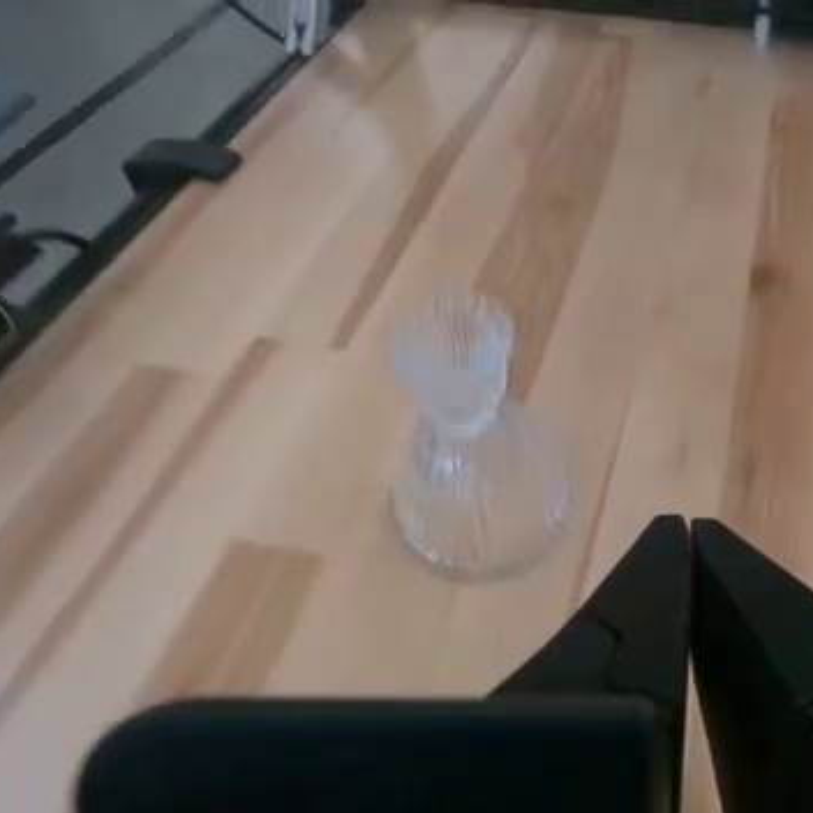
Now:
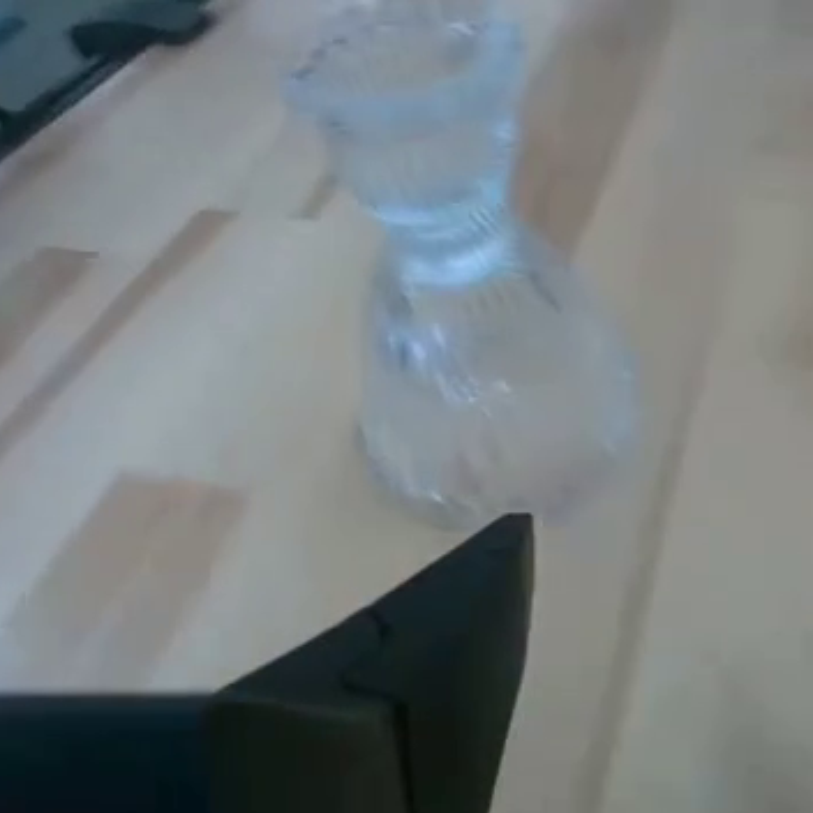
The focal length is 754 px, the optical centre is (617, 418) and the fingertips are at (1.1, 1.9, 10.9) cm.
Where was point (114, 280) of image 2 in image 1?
[200, 390]
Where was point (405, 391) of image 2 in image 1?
[435, 495]
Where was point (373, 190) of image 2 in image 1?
[424, 395]
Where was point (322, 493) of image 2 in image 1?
[373, 556]
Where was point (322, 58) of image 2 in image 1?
[399, 324]
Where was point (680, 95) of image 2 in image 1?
[608, 259]
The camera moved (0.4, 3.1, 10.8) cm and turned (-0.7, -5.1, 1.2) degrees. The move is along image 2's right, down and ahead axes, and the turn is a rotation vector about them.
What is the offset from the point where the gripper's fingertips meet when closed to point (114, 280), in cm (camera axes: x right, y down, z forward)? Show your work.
Same point in image 1: (200, 390)
Lens distortion: small
With the camera's turn undone = (200, 390) rotated by (0.7, 5.1, -1.2) degrees = (283, 390)
Parallax in x = 283 - 114 = 169 px
Pixels from centre = 283 - 617 = -334 px
Depth = (focal length × move right - pixels from centre × move ahead) / parallax = (754 × 0.4 - (-334) × 10.8) / 169 = (301.6 - (-3607.2)) / 169 = 3908.8 / 169 = 23.1 cm
Right of the camera ≈ -15.6 cm
Down from the camera ≈ -4.3 cm
Offset = (right, down, depth) - fingertips = (-15.6, -4.3, 23.1) - (1.1, 1.9, 10.9) = (-16.7, -6.2, 12.2) cm
Would closing now pinch that exact spot? no
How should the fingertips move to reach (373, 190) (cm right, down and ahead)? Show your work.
Same point in image 1: (424, 395)
Lens distortion: small
With the camera's turn undone = (424, 395) rotated by (0.7, 5.1, -1.2) degrees = (494, 390)
Parallax in y = 390 - 190 = 200 px
Pixels from centre = 390 - 418 = -28 px
Depth = (focal length × move down - pixels from centre × move ahead) / parallax = (754 × 3.1 - (-28) × 10.8) / 200 = (2337.4 - (-302.4)) / 200 = 2639.8 / 200 = 13.2 cm
Right of the camera = (x - centre x) × depth / focal length = (373 - 617) × 13.2 / 754 = -4.3 cm
Down from the camera = (y - centre y) × depth / focal length = (190 - 418) × 13.2 / 754 = -4.0 cm
Offset = (right, down, depth) - fingertips = (-4.3, -4.0, 13.2) - (1.1, 1.9, 10.9) = (-5.4, -5.9, 2.3) cm
Would closing now pinch that exact spot? no
